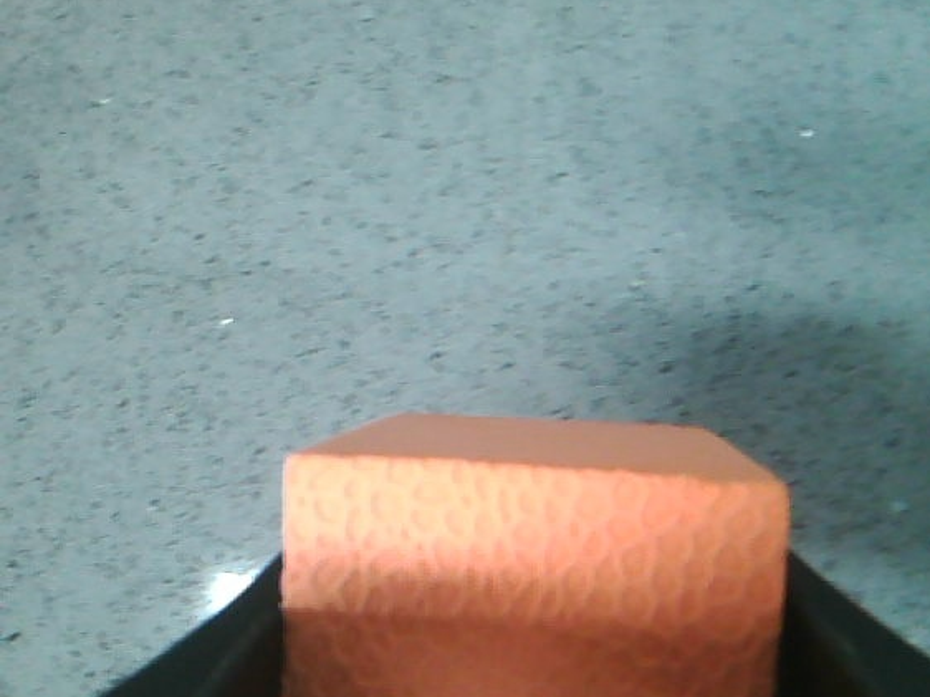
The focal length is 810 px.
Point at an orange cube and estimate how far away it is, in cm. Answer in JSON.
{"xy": [527, 601], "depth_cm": 8.8}
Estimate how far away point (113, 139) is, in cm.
29.6
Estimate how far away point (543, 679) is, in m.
0.09
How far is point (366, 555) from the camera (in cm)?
9.0
